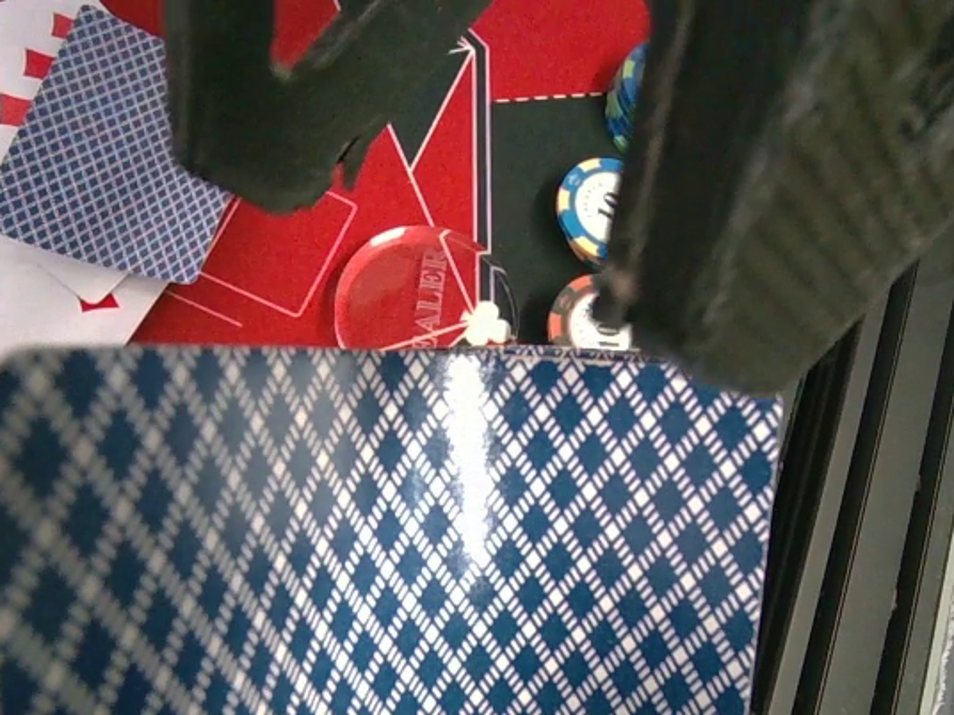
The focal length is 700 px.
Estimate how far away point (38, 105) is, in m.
0.21
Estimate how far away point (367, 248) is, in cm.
23.1
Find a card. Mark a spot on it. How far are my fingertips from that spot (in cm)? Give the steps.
Where the fingertips would meet: at (500, 673), depth ≈ 9.6 cm
Card: at (91, 187), depth ≈ 21.2 cm
Ahead = object depth - fingertip depth = 21.2 - 9.6 = 11.6 cm
Right of the fingertips ≈ -12.4 cm
Down from the fingertips ≈ -10.8 cm
Straight-line distance = √(ahead² + right² + down²) = √(11.6² + (-12.4)² + (-10.8)²) = 20.1 cm
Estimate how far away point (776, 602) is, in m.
0.25
